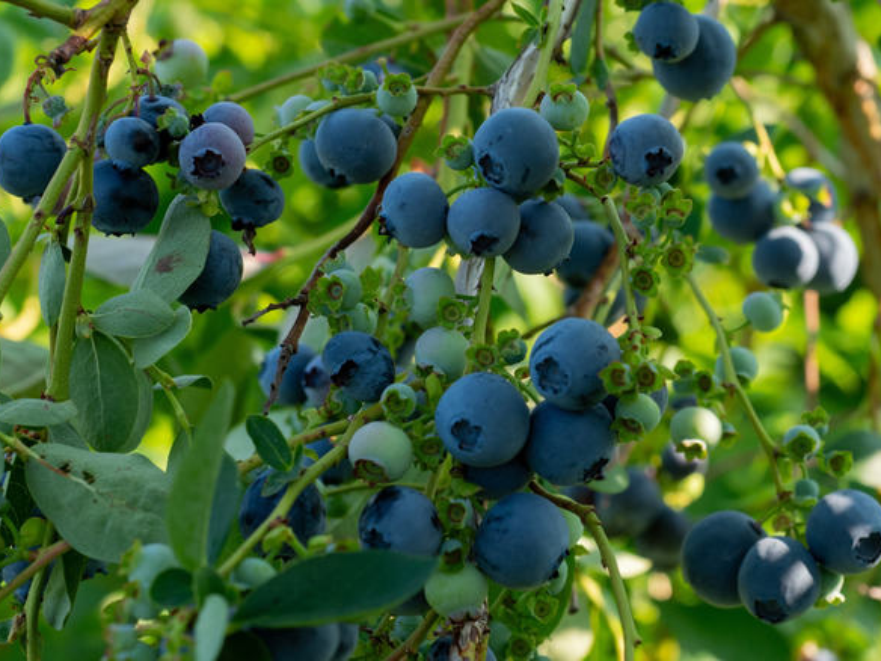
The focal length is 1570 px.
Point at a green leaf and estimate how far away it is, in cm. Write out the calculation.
Position in the image: (335, 589)
Edge pixels: (236, 613), (436, 563)
Size in the image = sqrt((436 - 236)^2 + (613 - 563)^2) = 206 px
Physical size: about 3.0 cm
Distance = focal length * physical size / size in the image = 1570 * 3.0 / 206 = 22.9 cm
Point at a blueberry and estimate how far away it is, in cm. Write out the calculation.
Position in the image: (521, 542)
Edge pixels: (492, 581), (551, 503)
Size in the image = sqrt((551 - 492)^2 + (581 - 503)^2) = 98 px
Physical size: about 1.6 cm
Distance = focal length * physical size / size in the image = 1570 * 1.6 / 98 = 25.6 cm
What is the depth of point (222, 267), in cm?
30.2
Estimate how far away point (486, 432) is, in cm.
25.9
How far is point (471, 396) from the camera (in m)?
0.26
